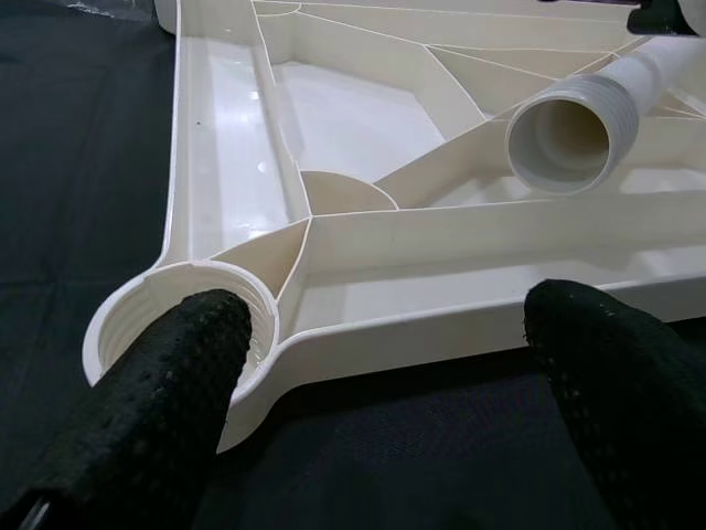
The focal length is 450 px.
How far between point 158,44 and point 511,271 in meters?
0.30

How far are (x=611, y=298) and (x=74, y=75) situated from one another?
321mm

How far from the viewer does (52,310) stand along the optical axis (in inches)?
6.46

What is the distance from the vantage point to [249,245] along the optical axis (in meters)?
0.17

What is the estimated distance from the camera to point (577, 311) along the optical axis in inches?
3.22

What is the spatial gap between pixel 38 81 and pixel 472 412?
30.1cm

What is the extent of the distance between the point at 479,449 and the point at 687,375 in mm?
103

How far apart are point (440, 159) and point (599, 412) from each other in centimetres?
18.0

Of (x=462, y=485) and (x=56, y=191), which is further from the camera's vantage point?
(x=56, y=191)

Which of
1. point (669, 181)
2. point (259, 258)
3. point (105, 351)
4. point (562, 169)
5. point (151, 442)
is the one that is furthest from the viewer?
point (669, 181)

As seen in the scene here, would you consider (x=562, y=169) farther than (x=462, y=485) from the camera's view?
Yes

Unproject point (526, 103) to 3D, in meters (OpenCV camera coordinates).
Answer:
(0.073, -0.070, 0.196)

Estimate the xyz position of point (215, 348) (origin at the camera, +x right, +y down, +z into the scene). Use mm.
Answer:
(-26, 15, 81)

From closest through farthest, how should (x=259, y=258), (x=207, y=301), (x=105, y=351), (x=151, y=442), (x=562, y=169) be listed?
(x=151, y=442) < (x=207, y=301) < (x=105, y=351) < (x=259, y=258) < (x=562, y=169)

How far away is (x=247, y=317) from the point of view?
0.325ft

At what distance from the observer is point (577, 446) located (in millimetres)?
78

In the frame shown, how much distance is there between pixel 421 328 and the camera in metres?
0.15

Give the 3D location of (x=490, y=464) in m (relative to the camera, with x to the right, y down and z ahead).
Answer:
(0.044, 0.068, 0.149)

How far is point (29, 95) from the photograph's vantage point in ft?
0.83

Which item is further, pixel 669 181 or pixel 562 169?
pixel 669 181

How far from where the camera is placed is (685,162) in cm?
30.2

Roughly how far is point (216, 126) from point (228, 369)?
20.9cm

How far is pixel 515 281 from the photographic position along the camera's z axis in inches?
8.29
